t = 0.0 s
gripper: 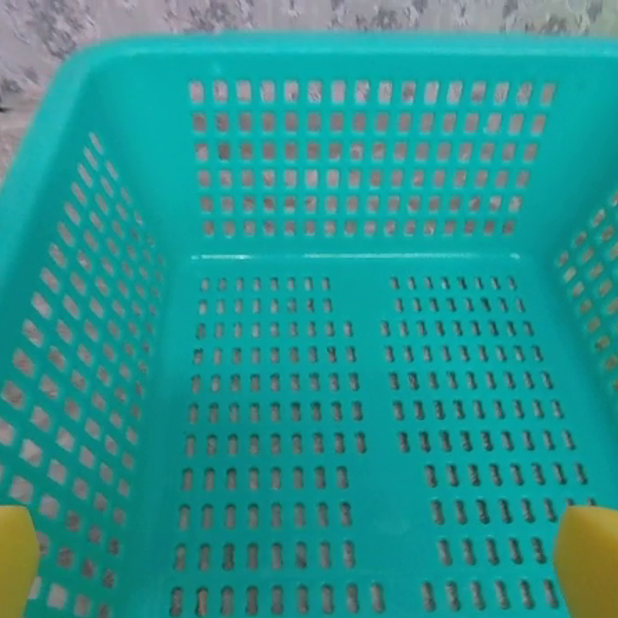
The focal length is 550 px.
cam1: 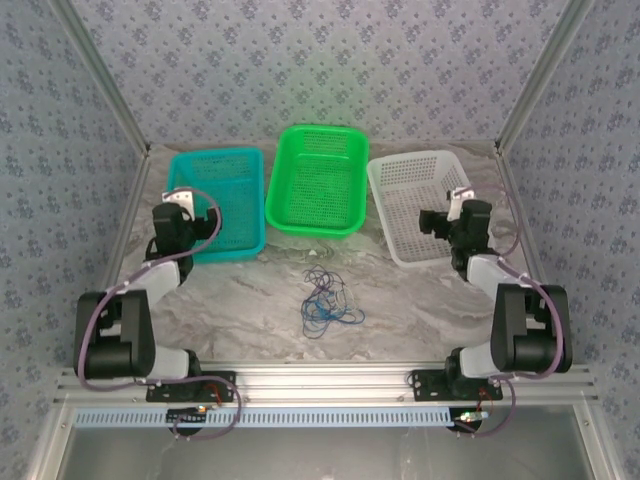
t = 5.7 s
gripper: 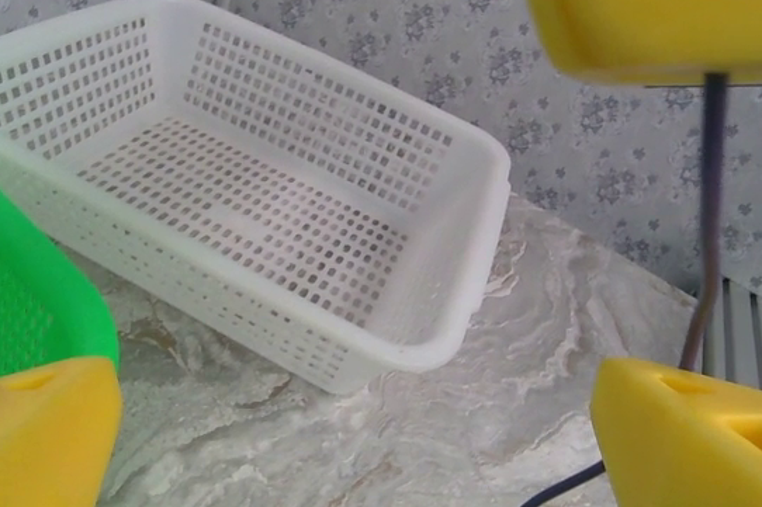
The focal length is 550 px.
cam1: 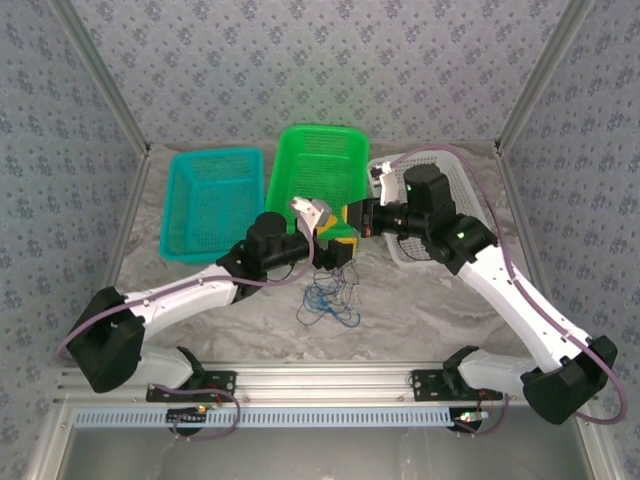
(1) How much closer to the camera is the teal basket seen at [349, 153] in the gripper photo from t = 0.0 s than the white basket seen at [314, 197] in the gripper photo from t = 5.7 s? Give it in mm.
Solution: 235 millimetres.
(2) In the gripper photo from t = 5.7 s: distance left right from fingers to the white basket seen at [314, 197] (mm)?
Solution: Left by 35 millimetres.
